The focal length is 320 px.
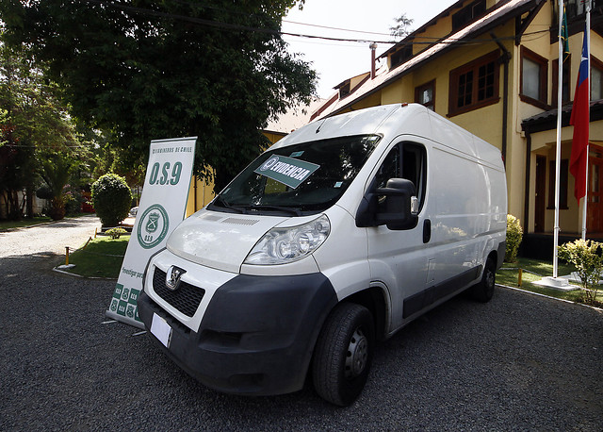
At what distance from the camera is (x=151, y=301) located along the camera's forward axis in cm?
257

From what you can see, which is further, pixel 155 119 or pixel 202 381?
pixel 155 119

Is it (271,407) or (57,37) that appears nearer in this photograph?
(271,407)

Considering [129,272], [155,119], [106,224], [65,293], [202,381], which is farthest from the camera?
[106,224]

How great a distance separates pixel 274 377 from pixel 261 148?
21.7ft

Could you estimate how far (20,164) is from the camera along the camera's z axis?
2009cm

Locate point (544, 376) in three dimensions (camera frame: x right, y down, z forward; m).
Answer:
(2.14, 1.42, 2.83)

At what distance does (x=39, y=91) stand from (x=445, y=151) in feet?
69.8

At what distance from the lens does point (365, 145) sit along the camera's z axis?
8.84 feet

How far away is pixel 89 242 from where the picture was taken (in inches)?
395

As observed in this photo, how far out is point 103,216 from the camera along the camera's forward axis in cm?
1357

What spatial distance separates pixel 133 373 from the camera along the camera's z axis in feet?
9.07

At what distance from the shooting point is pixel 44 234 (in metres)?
13.9

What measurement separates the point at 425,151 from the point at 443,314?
2388 mm

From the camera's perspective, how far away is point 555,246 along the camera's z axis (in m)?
5.84

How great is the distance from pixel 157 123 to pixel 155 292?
4898 millimetres

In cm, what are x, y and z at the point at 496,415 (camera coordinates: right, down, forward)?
(139, 142, 229)

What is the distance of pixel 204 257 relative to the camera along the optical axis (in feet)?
7.26

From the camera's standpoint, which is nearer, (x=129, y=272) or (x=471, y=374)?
(x=471, y=374)

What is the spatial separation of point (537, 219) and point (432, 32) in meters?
7.87

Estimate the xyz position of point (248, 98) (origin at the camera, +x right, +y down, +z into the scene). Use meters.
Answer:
(-1.13, -2.48, 6.80)

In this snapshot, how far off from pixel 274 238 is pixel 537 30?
11427 millimetres

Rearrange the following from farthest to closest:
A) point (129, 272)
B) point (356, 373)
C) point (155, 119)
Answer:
point (155, 119), point (129, 272), point (356, 373)
